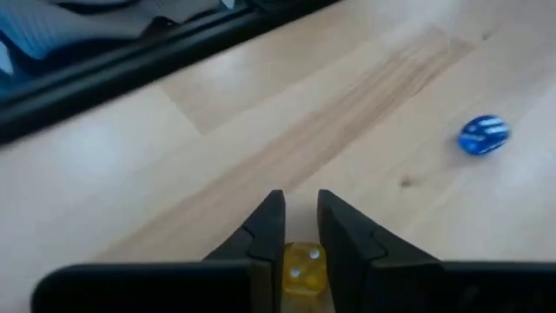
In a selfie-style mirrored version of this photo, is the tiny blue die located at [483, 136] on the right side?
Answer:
no
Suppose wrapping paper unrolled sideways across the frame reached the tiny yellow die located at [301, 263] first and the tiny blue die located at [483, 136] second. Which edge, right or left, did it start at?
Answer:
left
